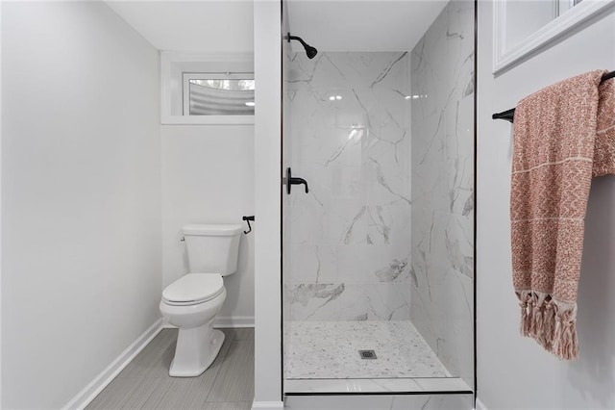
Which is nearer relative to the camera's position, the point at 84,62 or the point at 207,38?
the point at 84,62

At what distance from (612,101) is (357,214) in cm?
182

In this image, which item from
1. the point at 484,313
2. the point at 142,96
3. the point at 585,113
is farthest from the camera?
the point at 142,96

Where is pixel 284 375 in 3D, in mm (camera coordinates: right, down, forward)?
(-120, 905, 1744)

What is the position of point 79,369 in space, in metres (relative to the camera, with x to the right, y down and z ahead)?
(-1.19, 0.86, 1.72)

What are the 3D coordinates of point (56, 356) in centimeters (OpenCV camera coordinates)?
(-120, 72, 157)

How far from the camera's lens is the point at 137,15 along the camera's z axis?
83.5 inches

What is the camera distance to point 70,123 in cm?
168

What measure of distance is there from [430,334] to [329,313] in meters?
0.78

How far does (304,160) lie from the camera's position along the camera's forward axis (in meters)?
2.59

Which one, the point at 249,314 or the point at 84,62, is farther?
the point at 249,314

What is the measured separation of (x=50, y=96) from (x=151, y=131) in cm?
97

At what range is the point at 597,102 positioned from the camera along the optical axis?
89cm

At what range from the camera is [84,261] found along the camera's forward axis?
5.81 ft

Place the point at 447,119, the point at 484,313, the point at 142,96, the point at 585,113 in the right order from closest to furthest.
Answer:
the point at 585,113
the point at 484,313
the point at 447,119
the point at 142,96

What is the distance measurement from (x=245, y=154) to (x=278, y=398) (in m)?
1.74

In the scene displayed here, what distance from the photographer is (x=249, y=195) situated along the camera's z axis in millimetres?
2666

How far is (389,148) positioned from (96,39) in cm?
206

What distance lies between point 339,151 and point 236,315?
5.19 ft

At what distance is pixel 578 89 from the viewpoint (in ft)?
3.06

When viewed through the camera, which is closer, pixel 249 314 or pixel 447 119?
pixel 447 119

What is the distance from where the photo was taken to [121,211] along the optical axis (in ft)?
6.97

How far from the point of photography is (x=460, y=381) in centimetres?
174
